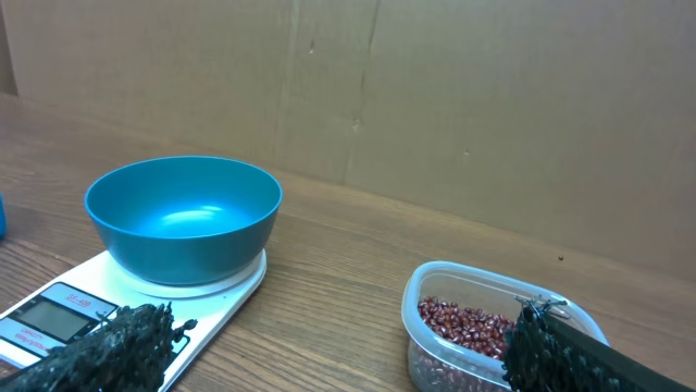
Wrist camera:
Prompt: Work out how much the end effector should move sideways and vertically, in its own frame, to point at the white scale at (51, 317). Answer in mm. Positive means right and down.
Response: [-234, 133]

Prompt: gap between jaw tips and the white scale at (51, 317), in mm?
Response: 303

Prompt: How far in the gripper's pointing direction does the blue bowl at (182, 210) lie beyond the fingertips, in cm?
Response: 27.9

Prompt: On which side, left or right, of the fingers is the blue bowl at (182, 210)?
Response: left

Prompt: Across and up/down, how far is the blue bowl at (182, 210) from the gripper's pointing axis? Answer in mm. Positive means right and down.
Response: [-185, 110]

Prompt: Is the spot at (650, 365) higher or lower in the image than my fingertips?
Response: lower

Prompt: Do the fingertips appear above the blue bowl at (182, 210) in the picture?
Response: no

